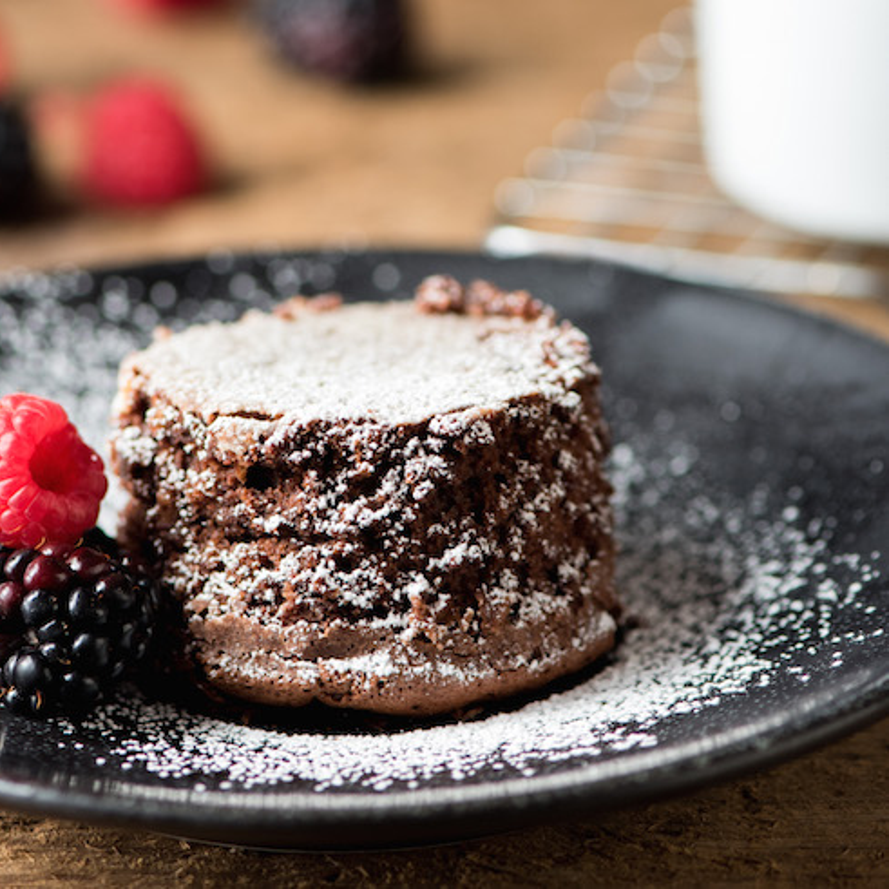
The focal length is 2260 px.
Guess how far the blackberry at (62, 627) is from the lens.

approximately 27.0 centimeters

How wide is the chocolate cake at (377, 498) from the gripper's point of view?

approximately 6.4 centimeters

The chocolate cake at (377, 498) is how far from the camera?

approximately 28.1 centimeters

